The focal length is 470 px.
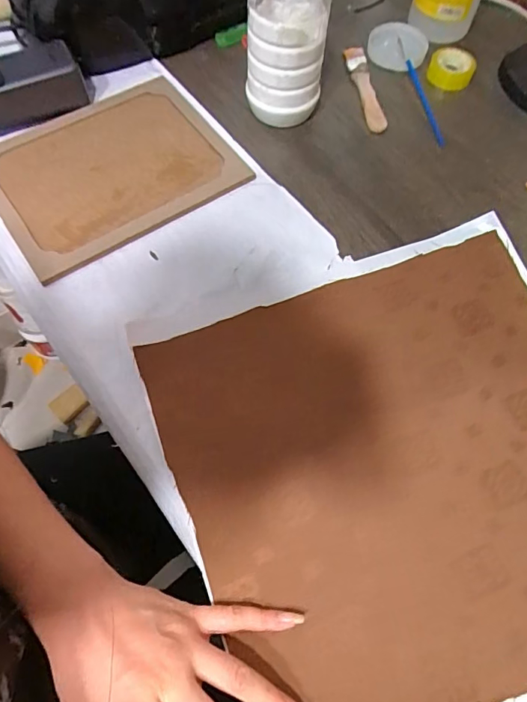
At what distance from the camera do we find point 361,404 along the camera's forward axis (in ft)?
1.263

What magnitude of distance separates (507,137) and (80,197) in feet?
1.479

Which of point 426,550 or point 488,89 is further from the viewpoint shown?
point 488,89

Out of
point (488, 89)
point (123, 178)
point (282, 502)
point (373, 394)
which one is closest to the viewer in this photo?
point (282, 502)

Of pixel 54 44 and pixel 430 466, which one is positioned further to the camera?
pixel 54 44

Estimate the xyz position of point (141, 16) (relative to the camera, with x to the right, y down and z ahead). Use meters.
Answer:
(-0.139, -0.381, 0.538)

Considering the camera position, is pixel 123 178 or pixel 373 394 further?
pixel 123 178

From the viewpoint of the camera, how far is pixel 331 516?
0.346m

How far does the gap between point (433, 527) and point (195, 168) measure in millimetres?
388

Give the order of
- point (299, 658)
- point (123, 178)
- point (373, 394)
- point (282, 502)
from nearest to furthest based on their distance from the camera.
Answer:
point (299, 658) → point (282, 502) → point (373, 394) → point (123, 178)

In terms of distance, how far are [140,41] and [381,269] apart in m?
0.397

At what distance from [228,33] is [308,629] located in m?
0.617

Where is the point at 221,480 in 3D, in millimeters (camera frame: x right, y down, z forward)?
(-32, 99, 362)

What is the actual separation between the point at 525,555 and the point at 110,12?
65.5 centimetres

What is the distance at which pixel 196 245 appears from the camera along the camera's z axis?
44.7 centimetres

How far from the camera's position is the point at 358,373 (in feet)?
1.299

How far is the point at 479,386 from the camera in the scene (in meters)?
0.393

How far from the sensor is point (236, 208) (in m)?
0.462

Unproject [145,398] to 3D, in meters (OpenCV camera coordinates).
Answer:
(-0.096, 0.039, 0.383)

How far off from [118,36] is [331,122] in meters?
0.277

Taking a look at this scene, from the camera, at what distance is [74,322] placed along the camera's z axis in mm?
411

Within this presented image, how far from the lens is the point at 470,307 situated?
16.65 inches

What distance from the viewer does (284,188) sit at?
472 millimetres
